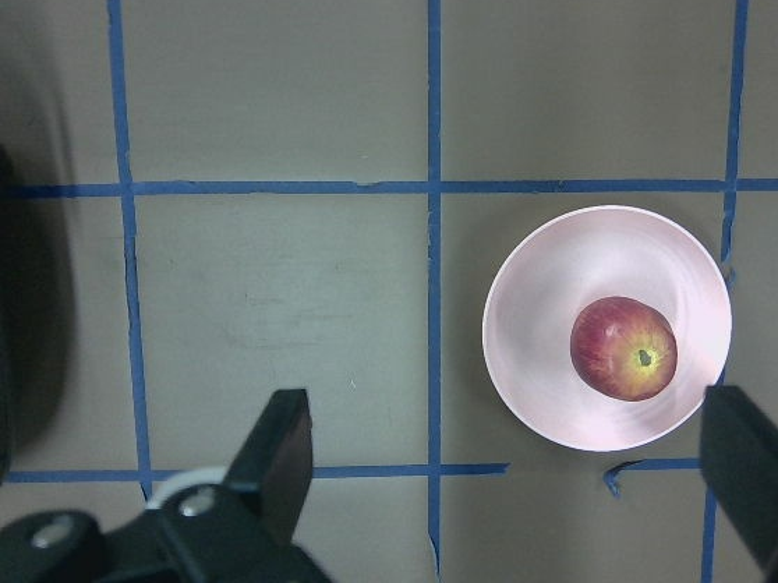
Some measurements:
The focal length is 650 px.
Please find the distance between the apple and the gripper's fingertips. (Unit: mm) Something like 326mm.
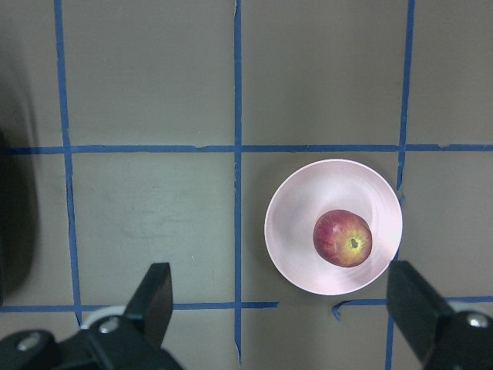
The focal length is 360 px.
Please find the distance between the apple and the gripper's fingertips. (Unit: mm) Something like 324mm.
